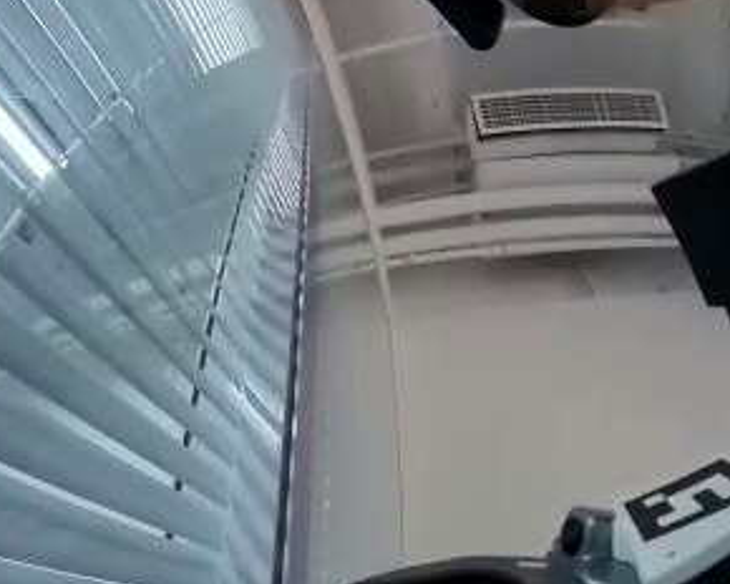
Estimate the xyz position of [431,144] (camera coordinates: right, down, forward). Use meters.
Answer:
(0.387, -0.835, 2.305)

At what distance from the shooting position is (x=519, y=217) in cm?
210.0

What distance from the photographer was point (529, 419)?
1.79 m

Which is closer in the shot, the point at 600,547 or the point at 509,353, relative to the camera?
the point at 600,547

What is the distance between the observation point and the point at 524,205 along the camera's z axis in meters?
2.00

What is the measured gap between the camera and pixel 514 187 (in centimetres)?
203.9

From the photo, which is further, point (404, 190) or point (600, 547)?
point (404, 190)

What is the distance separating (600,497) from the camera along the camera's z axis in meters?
1.50

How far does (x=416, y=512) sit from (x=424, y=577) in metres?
1.59

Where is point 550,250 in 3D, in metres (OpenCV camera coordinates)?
(0.982, -0.255, 2.131)

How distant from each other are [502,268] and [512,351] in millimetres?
640

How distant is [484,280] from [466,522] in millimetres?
1450

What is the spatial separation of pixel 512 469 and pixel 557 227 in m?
1.23

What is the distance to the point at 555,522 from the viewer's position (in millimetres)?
1440

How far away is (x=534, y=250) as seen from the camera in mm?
2130

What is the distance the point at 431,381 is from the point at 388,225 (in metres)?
0.82

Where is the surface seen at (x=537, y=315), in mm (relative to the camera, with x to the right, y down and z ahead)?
(975, 96, 2223)

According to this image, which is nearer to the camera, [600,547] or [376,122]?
[600,547]

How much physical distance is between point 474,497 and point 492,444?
272 mm

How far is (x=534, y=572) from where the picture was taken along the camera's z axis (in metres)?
0.15

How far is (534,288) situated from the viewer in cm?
237.6
